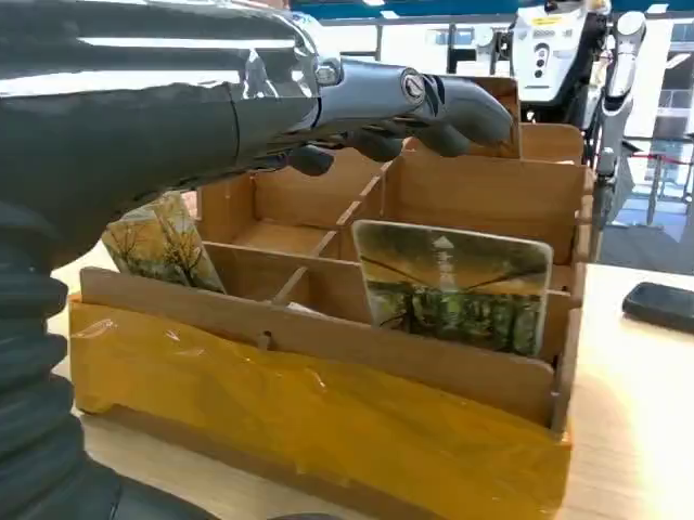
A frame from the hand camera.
Q: Identify whichever of point column 267, row 182 and point column 572, row 311 lies farther from the camera.
A: point column 267, row 182
Q: Can you tell how far point column 554, row 134 is from the camera, in centimeters?
A: 22.7
Q: If you measured from the camera, would point column 171, row 208 or point column 563, row 439 be closer?
A: point column 563, row 439
Q: If you stretched a string from point column 554, row 134 straight to point column 171, row 208, how long would it be, in centimeters?
A: 17.9
Q: What is the distance between point column 563, row 439 and point column 572, row 311, measured point to point, in centimeters?
A: 3.6
Q: How far does point column 435, row 167 lie from the point of view of this shot, in centimeters?
A: 23.8
